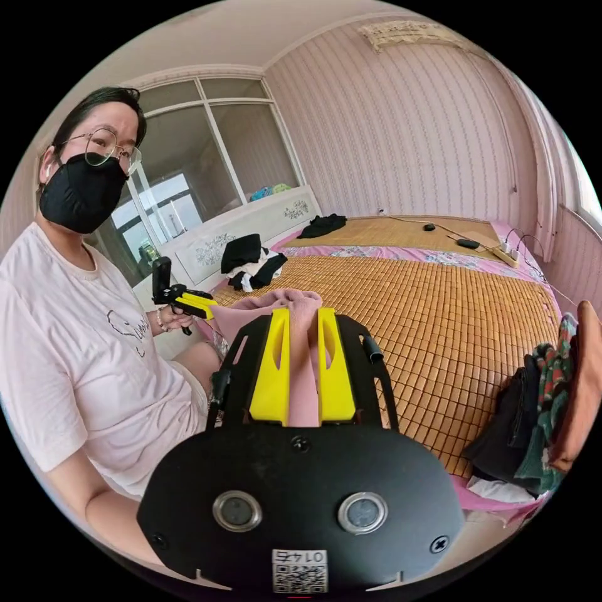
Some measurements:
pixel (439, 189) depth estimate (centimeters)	104
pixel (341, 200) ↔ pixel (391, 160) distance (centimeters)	70
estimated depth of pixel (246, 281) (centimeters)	95
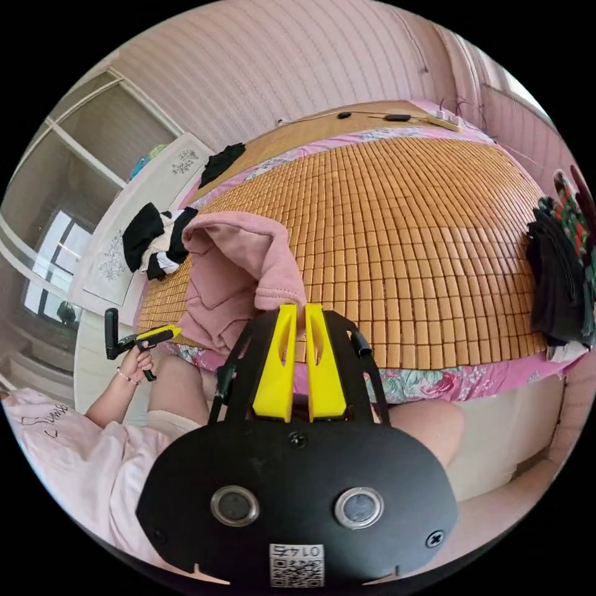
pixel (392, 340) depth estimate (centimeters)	25
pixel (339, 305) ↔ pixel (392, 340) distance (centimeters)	11
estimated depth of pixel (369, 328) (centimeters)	27
